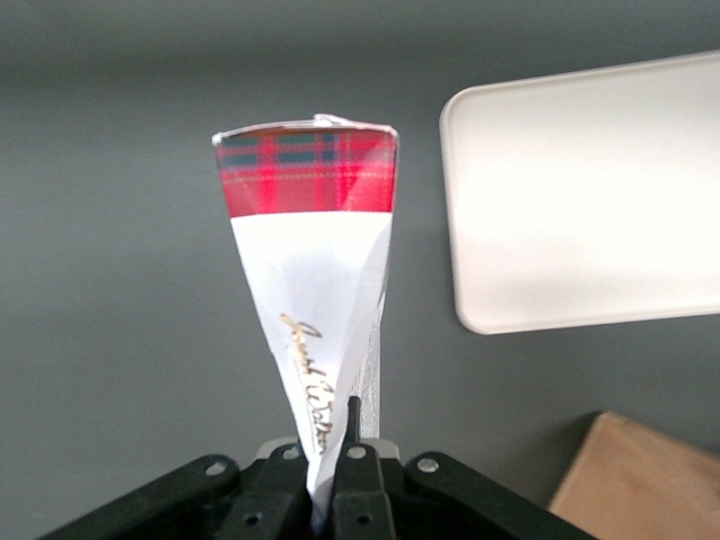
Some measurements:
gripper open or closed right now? The gripper is closed on the bottom end of a packet.
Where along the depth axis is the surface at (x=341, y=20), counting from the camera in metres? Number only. 0.462
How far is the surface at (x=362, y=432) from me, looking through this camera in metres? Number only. 0.255
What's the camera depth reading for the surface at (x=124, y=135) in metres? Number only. 0.499
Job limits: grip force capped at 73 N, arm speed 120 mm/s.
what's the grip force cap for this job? The grip force cap is 73 N.
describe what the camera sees A black gripper holds a white packet with a red tartan top over a grey surface, with a cream-white tray at right and a brown cardboard-like object at lower right.
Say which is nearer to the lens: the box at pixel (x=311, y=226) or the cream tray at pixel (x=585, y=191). box
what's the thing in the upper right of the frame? It's a cream-white, rounded-corner tray.
